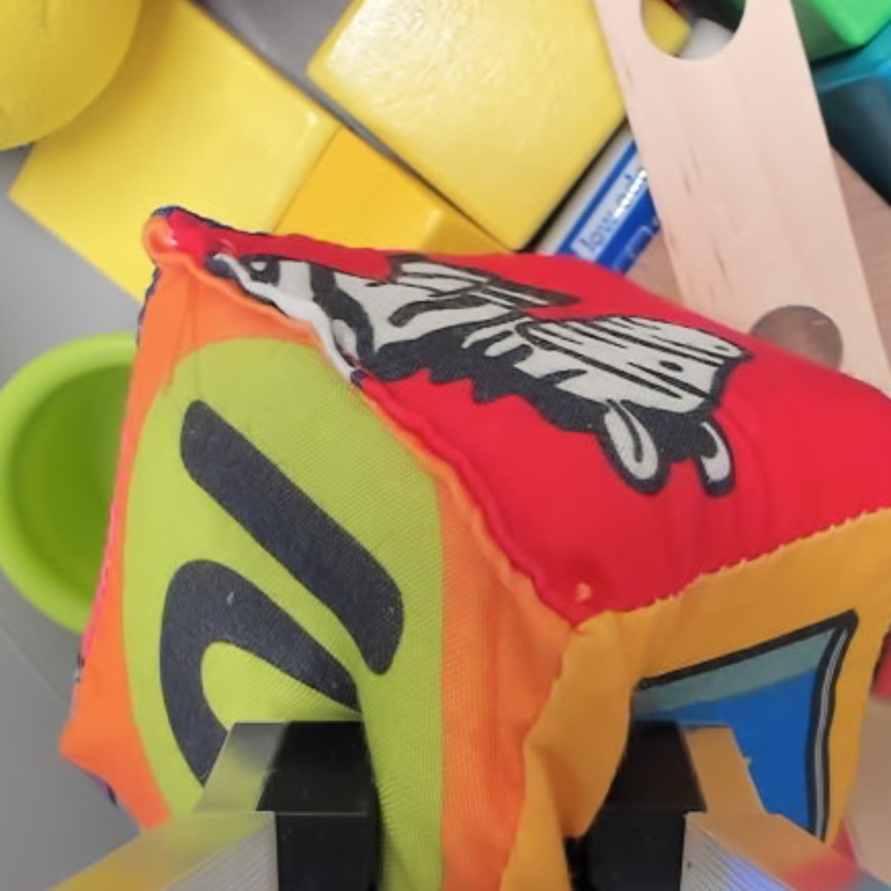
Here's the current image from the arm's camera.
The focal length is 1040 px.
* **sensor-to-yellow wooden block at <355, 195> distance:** 0.17 m
